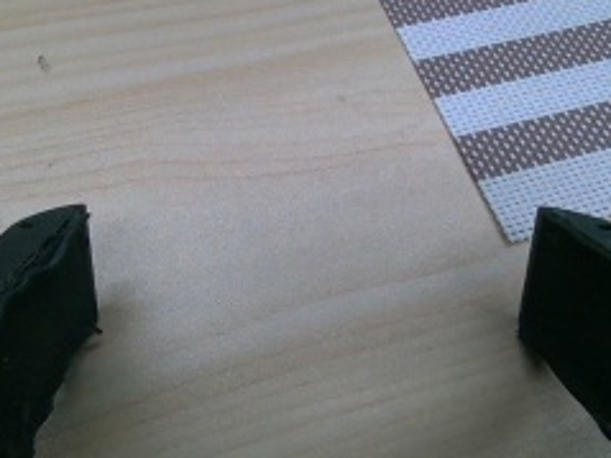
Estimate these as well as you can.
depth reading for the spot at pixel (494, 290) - 4.3 inches.
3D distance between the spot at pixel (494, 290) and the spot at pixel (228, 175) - 2.3 inches.
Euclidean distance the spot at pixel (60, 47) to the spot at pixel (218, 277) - 2.8 inches.
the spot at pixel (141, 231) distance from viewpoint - 4.3 inches.
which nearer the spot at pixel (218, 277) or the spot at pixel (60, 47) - The spot at pixel (218, 277).
